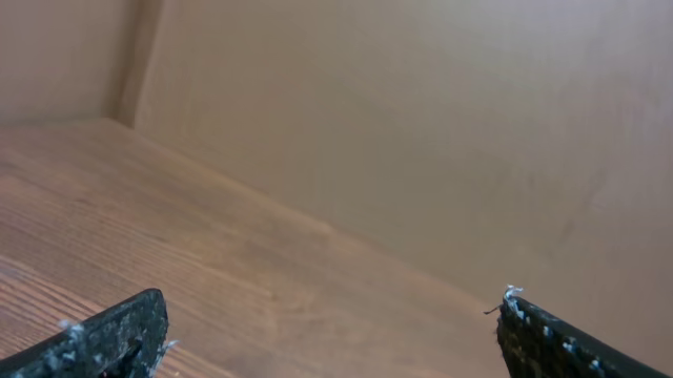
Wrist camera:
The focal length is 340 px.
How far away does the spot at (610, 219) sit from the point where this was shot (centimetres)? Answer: 57 cm
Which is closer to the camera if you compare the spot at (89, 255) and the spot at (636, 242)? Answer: the spot at (89, 255)
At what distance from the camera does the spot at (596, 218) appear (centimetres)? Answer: 58 cm
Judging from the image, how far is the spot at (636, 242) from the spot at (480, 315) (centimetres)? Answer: 29 cm
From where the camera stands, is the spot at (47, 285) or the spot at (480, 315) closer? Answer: the spot at (47, 285)
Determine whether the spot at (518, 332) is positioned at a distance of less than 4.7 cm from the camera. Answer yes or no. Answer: no
